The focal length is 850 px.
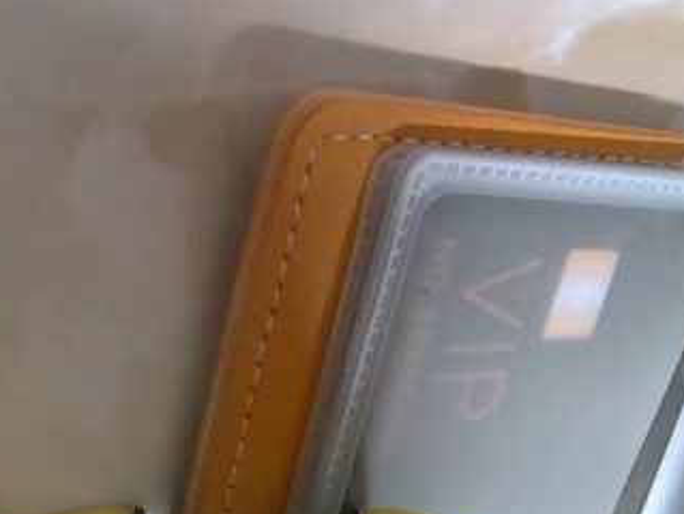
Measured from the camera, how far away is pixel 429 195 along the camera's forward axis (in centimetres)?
8.4

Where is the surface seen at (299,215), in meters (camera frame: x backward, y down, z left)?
(-0.080, -0.004, 0.004)

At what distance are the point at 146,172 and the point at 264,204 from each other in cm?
1.2

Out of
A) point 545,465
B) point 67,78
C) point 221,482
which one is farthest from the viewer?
point 545,465

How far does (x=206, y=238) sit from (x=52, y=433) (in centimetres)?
2.4

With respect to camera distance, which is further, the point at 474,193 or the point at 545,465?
the point at 545,465

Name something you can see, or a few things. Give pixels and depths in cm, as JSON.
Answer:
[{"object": "grey plastic VIP card", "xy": [532, 360], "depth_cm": 10.4}]

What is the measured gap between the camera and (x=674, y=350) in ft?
0.391

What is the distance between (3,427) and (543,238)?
2.37 inches

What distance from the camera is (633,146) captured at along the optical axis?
0.331 feet

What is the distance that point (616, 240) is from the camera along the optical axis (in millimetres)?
103

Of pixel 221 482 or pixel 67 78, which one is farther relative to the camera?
pixel 221 482

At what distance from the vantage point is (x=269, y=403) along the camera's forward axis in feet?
0.284

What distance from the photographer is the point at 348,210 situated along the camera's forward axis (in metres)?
0.081

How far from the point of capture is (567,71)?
3.95 inches

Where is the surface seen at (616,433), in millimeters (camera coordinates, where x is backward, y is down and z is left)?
(-120, 24, -37)

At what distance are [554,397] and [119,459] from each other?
0.179 feet

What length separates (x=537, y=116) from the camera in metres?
0.098
